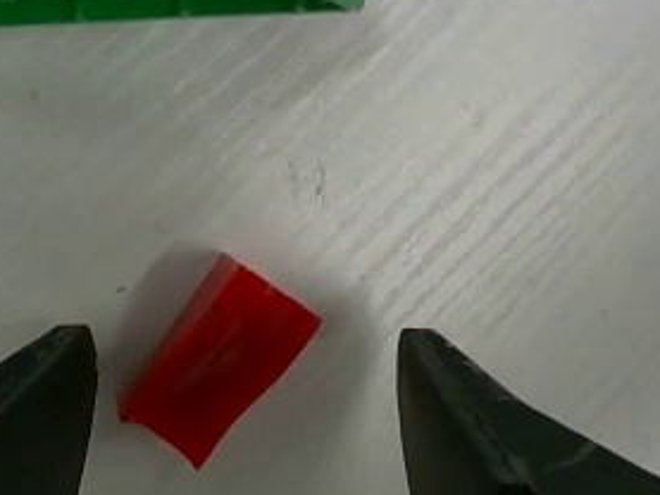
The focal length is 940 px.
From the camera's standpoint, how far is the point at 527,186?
16.8 centimetres

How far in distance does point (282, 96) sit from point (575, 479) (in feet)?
0.292

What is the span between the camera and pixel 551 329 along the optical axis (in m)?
0.172

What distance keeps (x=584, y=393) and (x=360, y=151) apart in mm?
62

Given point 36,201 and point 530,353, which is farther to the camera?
point 530,353

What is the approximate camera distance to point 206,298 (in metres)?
0.149

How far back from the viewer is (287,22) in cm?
15.5

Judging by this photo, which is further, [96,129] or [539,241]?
[539,241]

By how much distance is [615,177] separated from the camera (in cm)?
17.2

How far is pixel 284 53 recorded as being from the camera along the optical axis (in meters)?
0.156

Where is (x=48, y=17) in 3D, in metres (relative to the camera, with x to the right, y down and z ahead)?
(-0.039, -0.032, 0.128)

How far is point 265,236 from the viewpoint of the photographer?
0.158 metres

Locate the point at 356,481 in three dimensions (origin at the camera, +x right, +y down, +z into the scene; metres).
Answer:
(0.005, 0.042, 0.165)

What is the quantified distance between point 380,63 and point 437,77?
1.1 centimetres

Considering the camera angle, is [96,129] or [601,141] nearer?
[96,129]

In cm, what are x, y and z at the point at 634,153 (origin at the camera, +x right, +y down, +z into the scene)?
(5.6, -1.7, 17.3)

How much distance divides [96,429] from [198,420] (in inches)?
0.72

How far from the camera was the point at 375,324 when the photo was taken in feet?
0.537

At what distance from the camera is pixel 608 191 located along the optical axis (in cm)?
17.2

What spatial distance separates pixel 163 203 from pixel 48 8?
39 millimetres
